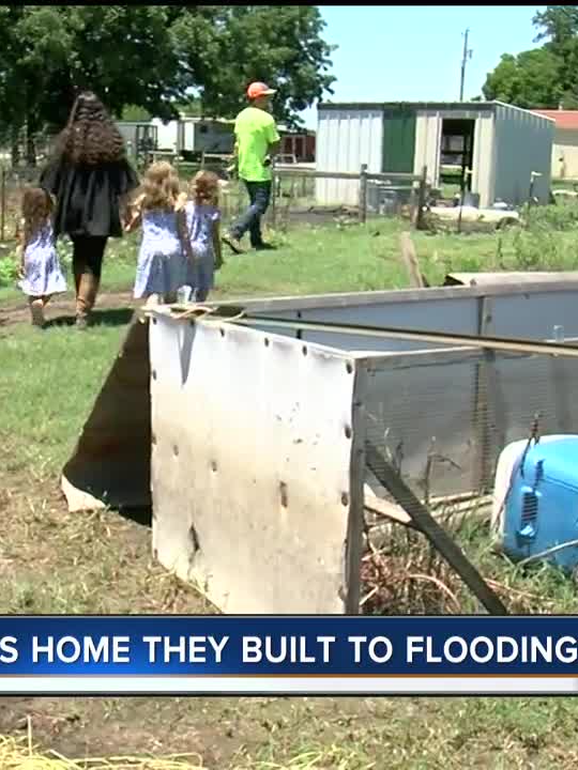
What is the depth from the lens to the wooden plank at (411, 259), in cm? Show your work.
Edges: (401, 232), (420, 288)
Actual size parallel to the image plane: about 39.1 cm
Size in the image = sqrt((420 - 401)^2 + (288 - 232)^2) = 59 px
Focal length: about 1270 px
Distance = focal length * actual size / size in the image = 1270 * 39.1 / 59 = 841.6 cm
